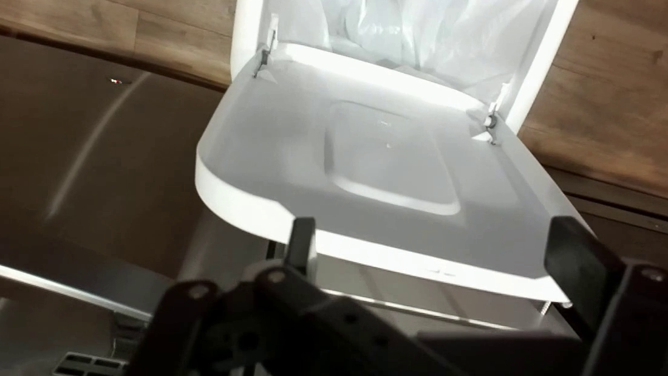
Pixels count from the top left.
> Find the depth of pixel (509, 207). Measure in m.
Somewhere near 0.352 m.
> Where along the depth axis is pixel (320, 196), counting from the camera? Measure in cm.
It's 29.2 cm away.
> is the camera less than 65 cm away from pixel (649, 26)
No
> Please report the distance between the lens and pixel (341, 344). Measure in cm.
8.4 cm or so.
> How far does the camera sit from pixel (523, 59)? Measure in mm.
It's roughly 465 mm from the lens.
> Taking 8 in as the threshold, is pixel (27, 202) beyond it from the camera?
Yes
